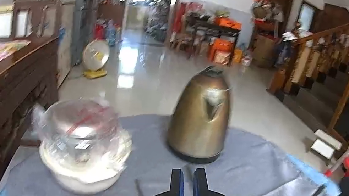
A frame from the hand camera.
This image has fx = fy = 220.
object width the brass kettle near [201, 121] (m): 0.13
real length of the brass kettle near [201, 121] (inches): 9
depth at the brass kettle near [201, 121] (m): 0.49
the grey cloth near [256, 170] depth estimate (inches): 22
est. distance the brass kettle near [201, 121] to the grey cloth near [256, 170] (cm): 22
